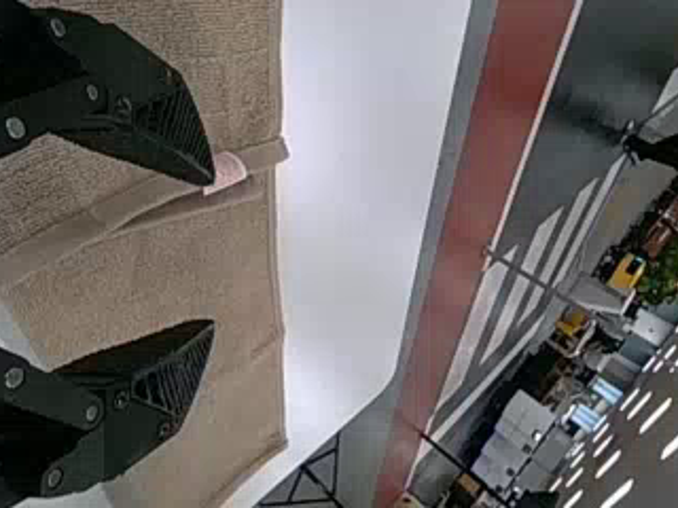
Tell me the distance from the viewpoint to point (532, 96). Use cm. 280.1 cm
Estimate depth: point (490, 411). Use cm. 817.5 cm
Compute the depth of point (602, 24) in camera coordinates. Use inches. 116.4 in
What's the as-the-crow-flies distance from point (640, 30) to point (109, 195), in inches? 180.6 in
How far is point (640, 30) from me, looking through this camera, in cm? 355.8 cm
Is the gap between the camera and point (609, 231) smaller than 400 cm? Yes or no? no
